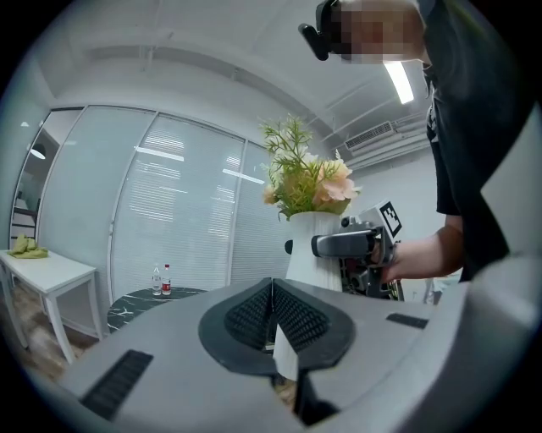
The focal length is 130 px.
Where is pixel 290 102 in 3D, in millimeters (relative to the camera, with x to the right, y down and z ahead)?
(366, -2251, 2025)

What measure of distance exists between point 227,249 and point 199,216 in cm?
43.5

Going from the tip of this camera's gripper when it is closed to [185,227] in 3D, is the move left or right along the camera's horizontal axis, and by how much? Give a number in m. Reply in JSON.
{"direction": "left", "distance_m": 0.819}

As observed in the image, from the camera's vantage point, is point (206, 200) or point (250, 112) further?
point (250, 112)

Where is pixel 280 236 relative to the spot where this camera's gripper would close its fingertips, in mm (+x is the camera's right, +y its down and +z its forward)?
(111, 211, 1531)

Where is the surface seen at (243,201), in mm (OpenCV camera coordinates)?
(-319, -164, 1423)

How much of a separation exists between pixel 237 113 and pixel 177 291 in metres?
2.251

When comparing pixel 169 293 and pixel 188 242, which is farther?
pixel 188 242

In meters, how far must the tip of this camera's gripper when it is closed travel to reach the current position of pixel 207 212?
1.275

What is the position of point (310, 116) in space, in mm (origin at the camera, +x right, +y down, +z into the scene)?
(820, -2118, 2237)

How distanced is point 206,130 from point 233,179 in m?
0.718

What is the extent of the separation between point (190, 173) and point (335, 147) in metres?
3.117

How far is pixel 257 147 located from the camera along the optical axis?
163.0 cm

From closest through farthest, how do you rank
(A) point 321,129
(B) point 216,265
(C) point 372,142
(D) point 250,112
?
(B) point 216,265, (D) point 250,112, (C) point 372,142, (A) point 321,129

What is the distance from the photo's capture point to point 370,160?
211.9 cm

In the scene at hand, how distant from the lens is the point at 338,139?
255.8cm

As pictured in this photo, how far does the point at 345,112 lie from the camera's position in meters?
1.947

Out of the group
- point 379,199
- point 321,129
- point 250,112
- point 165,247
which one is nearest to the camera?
point 165,247

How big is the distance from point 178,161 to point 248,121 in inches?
45.61

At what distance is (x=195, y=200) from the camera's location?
1.152m

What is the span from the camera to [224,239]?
4.128 ft

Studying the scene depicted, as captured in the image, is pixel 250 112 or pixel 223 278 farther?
pixel 250 112

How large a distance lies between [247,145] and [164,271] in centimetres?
166.4

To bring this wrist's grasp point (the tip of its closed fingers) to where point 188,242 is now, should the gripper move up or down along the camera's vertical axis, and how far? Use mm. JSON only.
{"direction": "down", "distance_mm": 195}

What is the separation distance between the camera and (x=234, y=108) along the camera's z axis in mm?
1501

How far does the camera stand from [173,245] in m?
0.991

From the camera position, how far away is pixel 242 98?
5.251 ft
